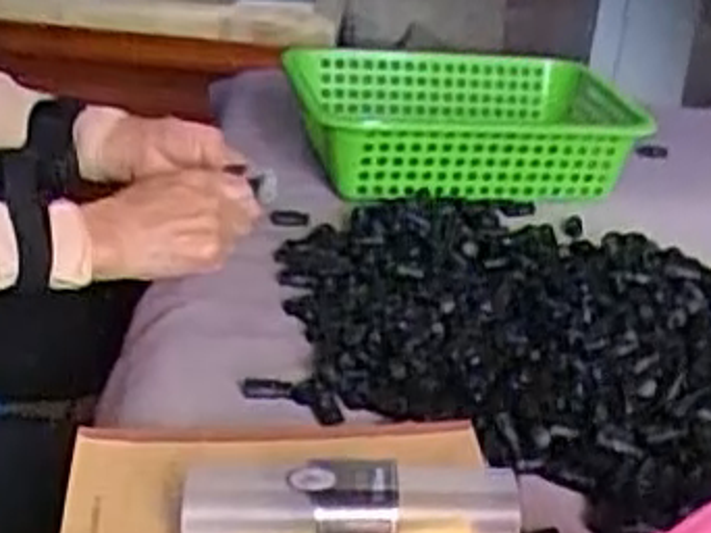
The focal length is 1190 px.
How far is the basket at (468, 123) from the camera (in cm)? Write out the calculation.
Opposite edges: (303, 123), (656, 125)
Physical size ≈ 32.1 cm
Size in the image = √((656 - 303)² + (125 - 123)²) = 353 px
Distance from the camera = focal length × physical size / size in the image = 1190 × 32.1 / 353 = 108.2 cm
